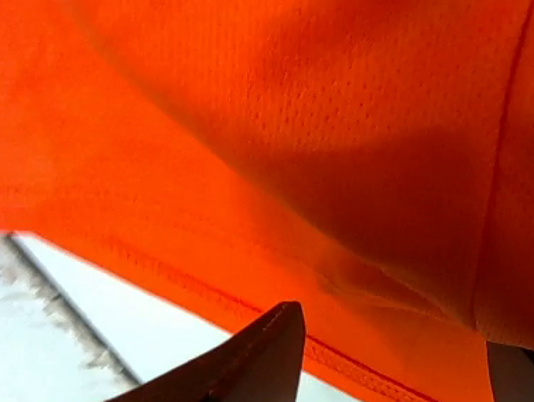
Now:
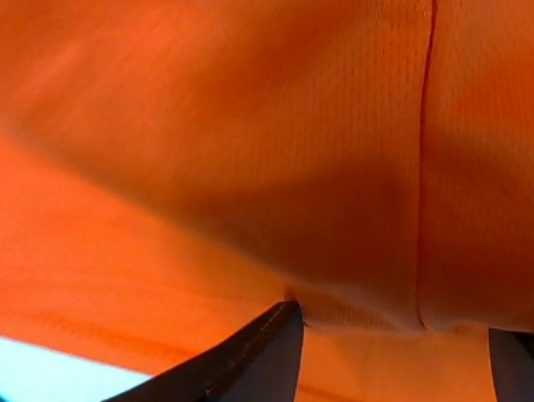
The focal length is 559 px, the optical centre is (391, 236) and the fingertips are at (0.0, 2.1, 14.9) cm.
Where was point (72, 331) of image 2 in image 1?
[140, 263]
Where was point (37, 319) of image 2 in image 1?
[109, 245]
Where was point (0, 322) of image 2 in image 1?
[74, 240]
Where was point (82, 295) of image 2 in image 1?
[153, 228]
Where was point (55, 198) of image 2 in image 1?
[138, 127]
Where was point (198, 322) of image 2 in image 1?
[257, 273]
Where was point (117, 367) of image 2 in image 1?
[176, 305]
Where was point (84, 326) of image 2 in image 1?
[151, 259]
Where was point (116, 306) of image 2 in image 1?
[183, 244]
